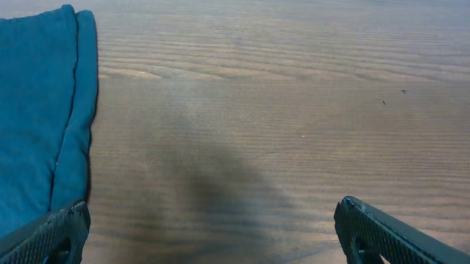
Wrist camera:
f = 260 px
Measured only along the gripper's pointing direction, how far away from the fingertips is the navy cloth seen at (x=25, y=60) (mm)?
About 229mm.
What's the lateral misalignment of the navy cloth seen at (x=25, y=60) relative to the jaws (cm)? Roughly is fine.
For the navy cloth seen at (x=25, y=60): 22cm to the left.
